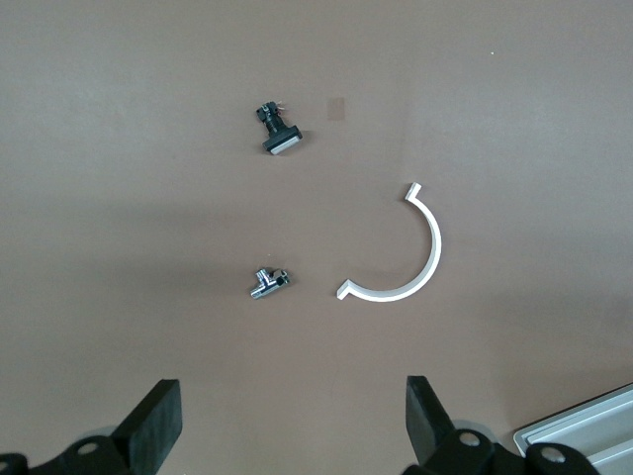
Q1. Estimate the left/right move needed to align the gripper with the white curved strip at 374,296. Use a full sentence.
A1. Compared with the fingertips, the white curved strip at 374,296 sits off to the side by 8.9 centimetres to the right.

Q2. What's the distance to the white curved strip at 374,296 from the camera position? Use a full sentence.
A2. From where the picture was taken, the white curved strip at 374,296 is about 55.8 centimetres away.

